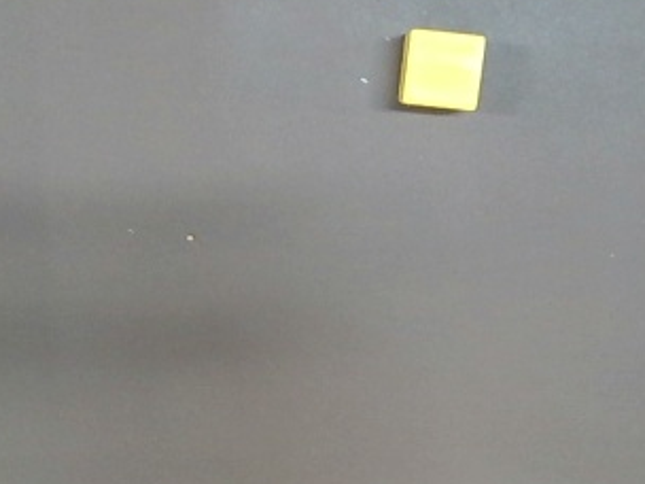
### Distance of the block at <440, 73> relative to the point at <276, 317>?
about 22 cm

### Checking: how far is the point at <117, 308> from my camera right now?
about 62 cm

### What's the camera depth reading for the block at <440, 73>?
about 54 cm

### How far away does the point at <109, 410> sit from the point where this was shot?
about 64 cm

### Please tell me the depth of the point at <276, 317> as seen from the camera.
about 62 cm

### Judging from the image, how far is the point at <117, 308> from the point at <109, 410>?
about 8 cm

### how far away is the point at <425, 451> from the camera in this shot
about 64 cm

